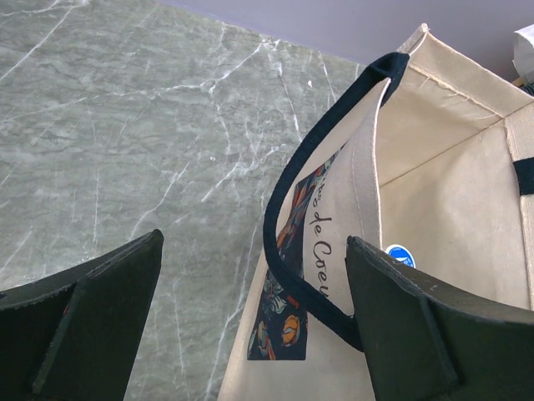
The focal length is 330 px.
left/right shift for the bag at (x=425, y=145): right: 19.3 cm
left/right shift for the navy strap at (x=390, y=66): right: 9.7 cm
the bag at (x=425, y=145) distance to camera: 38.5 cm
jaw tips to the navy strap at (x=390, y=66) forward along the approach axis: 15.4 cm
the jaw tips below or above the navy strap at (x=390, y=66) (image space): below
